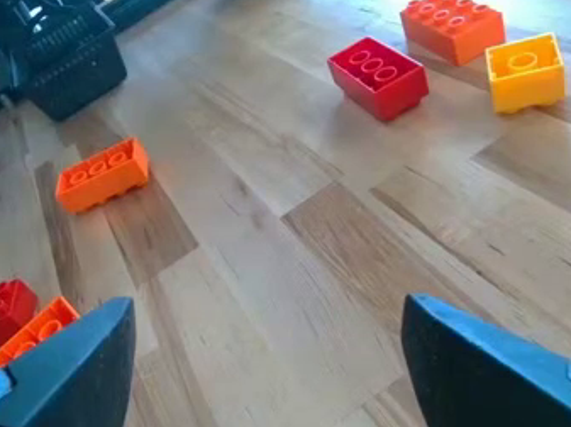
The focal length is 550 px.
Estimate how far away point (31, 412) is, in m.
0.06
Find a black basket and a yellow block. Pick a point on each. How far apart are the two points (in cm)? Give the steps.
Black basket: at (82, 70), depth ≈ 51.9 cm
Yellow block: at (526, 68), depth ≈ 26.9 cm
Offset across the image ≈ 29.1 cm
Depth offset = 51.9 - 26.9 = 25.0 cm
Total distance = √(offset across the image² + depth offset²) = √(29.1² + 25.0²) = 38.4 cm
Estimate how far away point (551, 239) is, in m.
0.22
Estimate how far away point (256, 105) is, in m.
0.40
